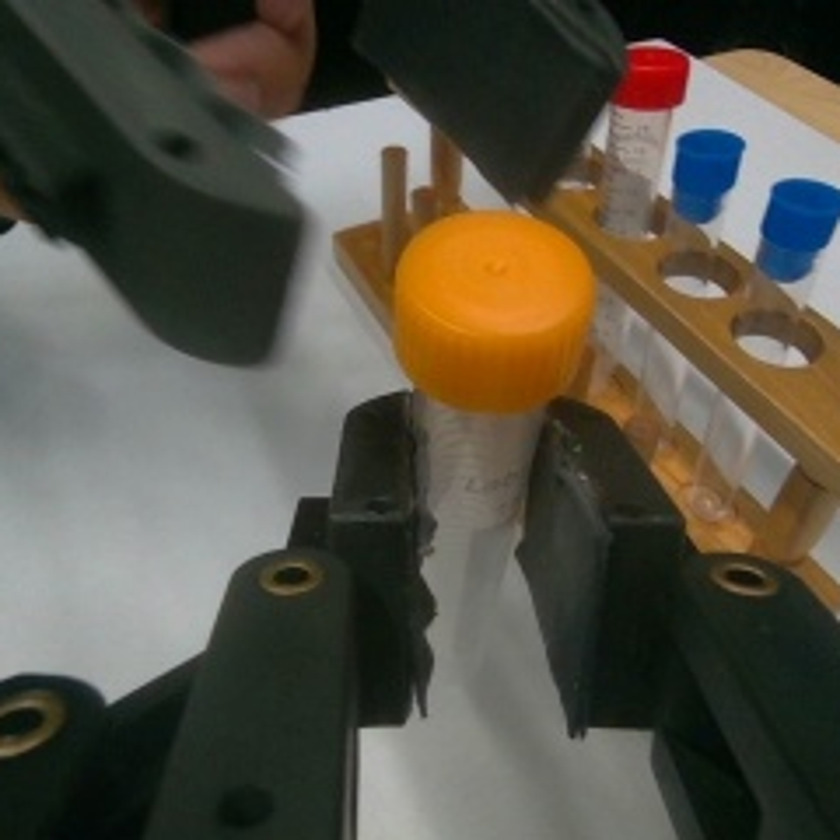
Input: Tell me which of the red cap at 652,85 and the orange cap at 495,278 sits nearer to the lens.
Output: orange cap
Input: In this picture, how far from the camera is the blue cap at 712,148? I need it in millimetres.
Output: 187
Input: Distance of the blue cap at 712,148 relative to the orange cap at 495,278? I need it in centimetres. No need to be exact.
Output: 15
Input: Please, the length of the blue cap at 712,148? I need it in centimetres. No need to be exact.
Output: 2
